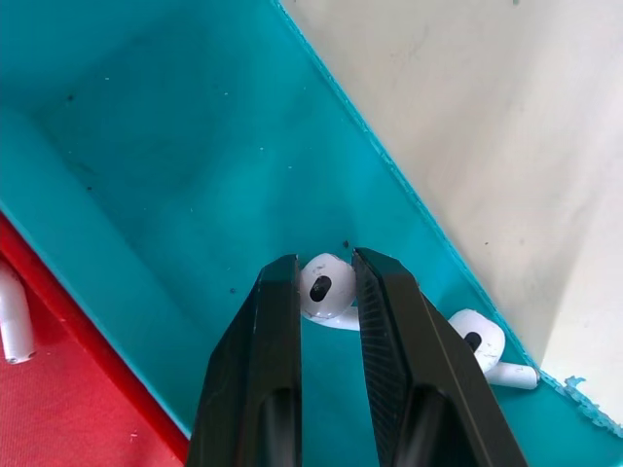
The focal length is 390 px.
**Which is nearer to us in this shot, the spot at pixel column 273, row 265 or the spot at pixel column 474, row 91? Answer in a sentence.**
The spot at pixel column 273, row 265 is nearer the lens.

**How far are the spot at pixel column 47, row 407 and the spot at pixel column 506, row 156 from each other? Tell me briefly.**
approx 16.7 centimeters

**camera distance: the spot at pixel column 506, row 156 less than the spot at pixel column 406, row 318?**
no

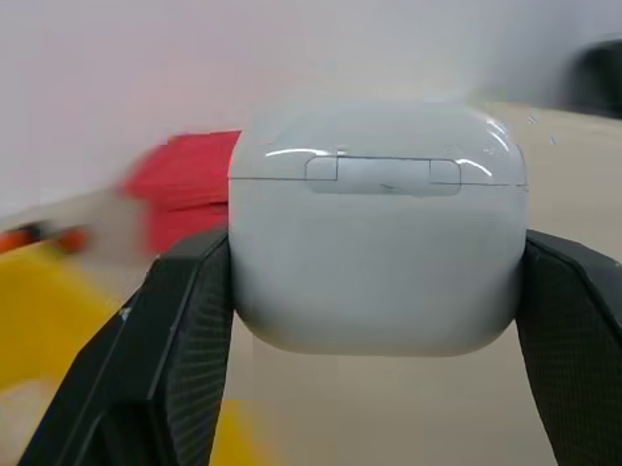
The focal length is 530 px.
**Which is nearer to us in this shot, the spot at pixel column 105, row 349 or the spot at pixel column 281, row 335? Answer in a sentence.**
The spot at pixel column 105, row 349 is nearer the lens.

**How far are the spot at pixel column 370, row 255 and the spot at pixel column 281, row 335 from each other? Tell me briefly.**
approx 2.1 centimeters

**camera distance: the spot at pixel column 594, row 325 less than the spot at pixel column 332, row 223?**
yes

